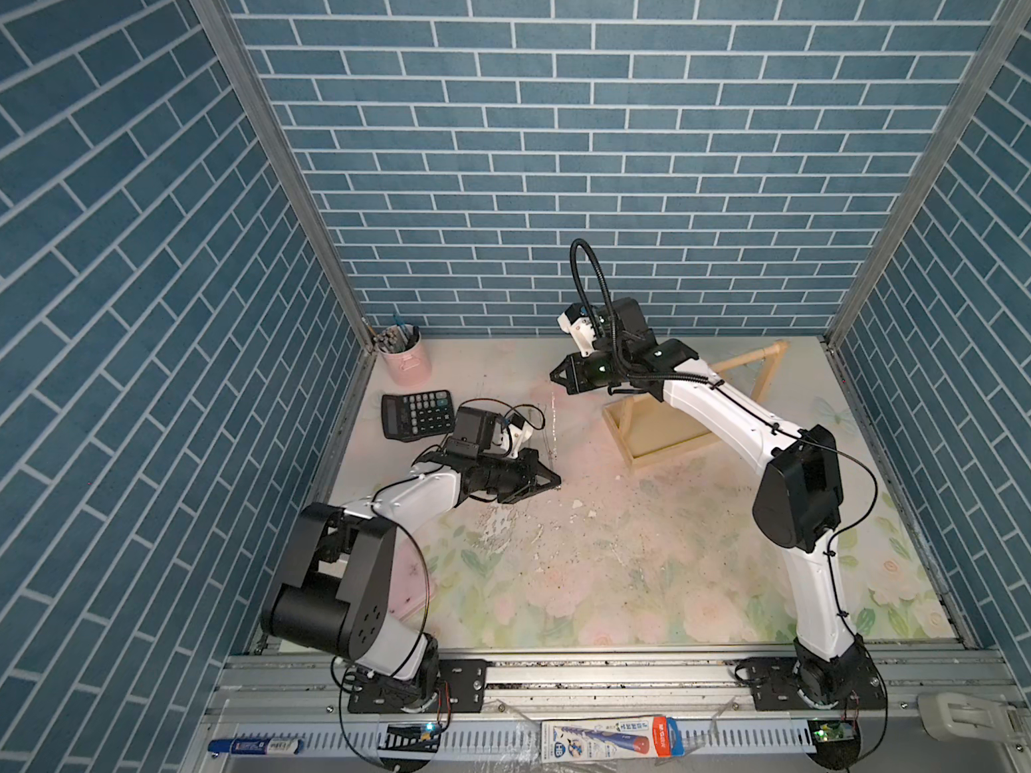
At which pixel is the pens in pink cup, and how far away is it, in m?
(401, 336), 1.088 m
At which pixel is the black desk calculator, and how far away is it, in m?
(407, 416), 1.051 m
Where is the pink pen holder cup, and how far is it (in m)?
(411, 367), 1.071 m
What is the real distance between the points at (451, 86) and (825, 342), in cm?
103.6
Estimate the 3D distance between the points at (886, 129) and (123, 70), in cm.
114.8
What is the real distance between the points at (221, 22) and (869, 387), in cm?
138.7
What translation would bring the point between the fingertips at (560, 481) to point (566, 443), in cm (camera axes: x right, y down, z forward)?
0.6, -4.7, 16.6
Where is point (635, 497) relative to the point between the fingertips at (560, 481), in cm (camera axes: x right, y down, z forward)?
14.4, 4.9, 8.7
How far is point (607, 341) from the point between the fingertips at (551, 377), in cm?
18.2
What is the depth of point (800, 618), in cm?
65.7
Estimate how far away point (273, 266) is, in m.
0.90
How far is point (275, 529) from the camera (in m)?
0.90
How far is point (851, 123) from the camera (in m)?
0.88
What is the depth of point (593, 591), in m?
0.85
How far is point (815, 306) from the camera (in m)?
1.20
